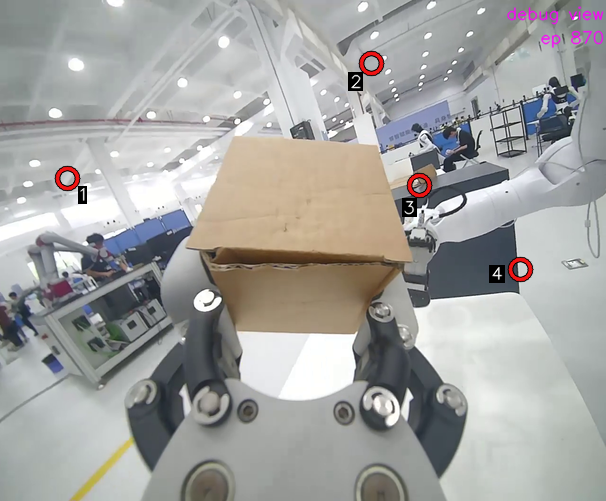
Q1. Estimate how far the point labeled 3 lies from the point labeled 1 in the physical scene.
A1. 8.3 m

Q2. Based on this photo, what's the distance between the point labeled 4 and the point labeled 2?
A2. 7.8 m

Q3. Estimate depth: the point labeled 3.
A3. 1.2 m

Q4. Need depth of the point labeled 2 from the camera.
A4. 6.6 m

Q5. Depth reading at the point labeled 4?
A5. 1.6 m

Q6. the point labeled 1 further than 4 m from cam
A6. Yes

